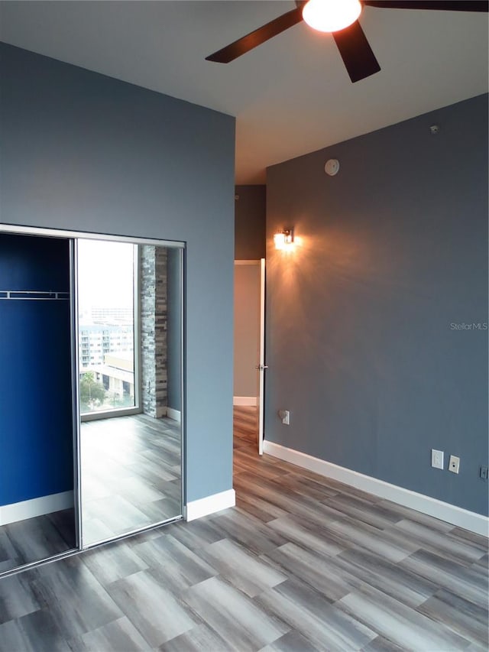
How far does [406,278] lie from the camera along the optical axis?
3.49 meters

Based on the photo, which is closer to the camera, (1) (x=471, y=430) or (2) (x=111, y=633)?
(2) (x=111, y=633)

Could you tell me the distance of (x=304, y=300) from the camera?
170 inches

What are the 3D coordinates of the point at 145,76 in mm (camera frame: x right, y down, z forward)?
(-617, -1554, 2805)

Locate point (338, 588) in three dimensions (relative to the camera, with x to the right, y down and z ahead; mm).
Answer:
(524, 1454, 2494)

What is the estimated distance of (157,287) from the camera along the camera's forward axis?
313 cm

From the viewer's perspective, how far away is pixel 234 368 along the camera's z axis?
22.6 feet

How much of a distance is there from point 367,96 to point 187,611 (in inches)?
130

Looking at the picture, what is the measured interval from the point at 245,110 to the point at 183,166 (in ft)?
2.07

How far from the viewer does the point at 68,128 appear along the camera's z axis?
2670mm

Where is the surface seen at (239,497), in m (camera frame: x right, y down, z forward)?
(-0.04, 1.39, 3.63)

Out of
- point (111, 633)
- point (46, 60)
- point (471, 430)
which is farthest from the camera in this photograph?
point (471, 430)

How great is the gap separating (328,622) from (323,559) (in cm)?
57

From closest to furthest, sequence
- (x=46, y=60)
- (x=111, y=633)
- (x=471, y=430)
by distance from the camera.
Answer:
(x=111, y=633) < (x=46, y=60) < (x=471, y=430)

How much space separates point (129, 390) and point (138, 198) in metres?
1.29

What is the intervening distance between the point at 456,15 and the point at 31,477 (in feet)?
12.5

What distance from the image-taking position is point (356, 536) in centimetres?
306

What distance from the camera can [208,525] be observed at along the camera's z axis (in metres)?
3.20

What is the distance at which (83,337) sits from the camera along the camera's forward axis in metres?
2.84

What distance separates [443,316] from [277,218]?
198cm

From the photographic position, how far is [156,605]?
2.33 m

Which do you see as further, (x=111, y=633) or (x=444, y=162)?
(x=444, y=162)

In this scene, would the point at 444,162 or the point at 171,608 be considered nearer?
the point at 171,608
